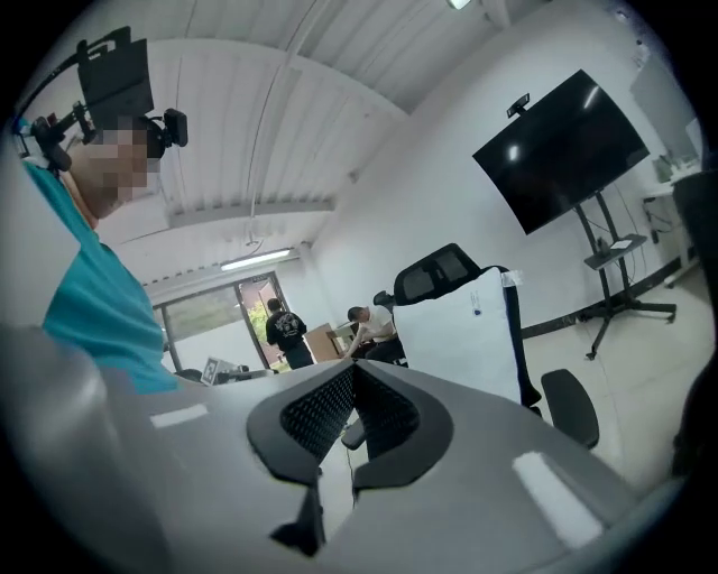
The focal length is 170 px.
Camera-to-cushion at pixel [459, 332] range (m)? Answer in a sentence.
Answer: It's 0.41 m away.
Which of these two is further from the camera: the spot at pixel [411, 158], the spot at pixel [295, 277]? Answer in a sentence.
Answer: The spot at pixel [295, 277] is further.
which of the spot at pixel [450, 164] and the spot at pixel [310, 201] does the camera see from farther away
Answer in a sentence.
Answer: The farther one is the spot at pixel [310, 201].
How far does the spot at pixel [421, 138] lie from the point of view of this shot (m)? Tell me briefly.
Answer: 1.45 m.
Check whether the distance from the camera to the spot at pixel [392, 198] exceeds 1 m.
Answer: yep
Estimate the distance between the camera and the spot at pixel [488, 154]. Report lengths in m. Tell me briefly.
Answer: Looks like 0.83 m.
